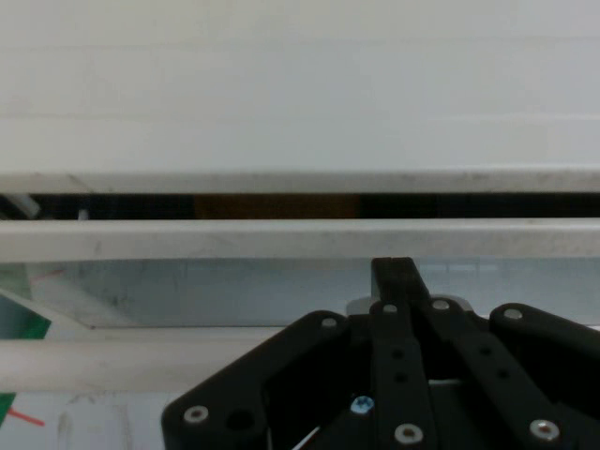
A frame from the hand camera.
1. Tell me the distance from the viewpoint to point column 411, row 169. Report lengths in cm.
19.4 cm
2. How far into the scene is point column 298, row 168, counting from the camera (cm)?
19.4 cm
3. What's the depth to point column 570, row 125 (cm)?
19.8 cm
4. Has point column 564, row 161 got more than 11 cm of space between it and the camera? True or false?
true
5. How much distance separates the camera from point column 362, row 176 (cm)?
19.5 cm
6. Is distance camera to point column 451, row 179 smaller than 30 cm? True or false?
true
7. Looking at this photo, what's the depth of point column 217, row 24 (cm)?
21.6 cm
